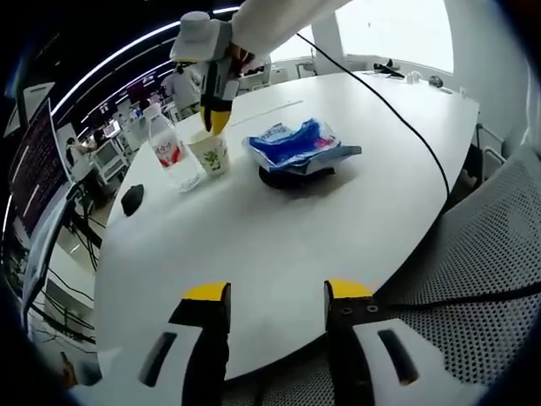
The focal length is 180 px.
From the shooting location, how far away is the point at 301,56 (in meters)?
2.828

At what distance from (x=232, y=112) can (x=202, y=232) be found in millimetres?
619

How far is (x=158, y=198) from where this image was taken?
13.59 inches

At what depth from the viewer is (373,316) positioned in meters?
0.063

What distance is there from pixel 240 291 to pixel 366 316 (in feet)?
0.448

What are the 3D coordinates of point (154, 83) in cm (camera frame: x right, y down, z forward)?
(-204.4, -205.7, 217.8)

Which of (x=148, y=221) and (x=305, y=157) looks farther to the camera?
(x=148, y=221)

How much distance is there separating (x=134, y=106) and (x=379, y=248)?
359.3 centimetres

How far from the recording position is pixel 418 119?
1.171 ft

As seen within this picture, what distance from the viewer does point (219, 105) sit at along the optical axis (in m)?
0.237

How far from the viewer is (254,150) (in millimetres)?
242

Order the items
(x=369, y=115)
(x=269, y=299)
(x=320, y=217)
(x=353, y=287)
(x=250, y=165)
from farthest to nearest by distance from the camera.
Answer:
(x=369, y=115), (x=250, y=165), (x=320, y=217), (x=269, y=299), (x=353, y=287)

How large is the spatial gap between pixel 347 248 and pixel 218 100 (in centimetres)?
25.9

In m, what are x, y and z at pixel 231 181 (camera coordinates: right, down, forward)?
(-0.069, -0.038, 0.315)

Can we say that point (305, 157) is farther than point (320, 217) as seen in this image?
Yes

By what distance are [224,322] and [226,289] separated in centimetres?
2.3

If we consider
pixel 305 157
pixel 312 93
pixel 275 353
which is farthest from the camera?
pixel 312 93

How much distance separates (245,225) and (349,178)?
164 mm

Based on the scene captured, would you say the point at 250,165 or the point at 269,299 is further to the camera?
the point at 250,165

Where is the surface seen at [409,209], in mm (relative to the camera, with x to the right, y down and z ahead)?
(178, 8, 186)

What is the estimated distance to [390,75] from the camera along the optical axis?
985 millimetres

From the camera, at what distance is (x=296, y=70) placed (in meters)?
2.981

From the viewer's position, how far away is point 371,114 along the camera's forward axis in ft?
1.351
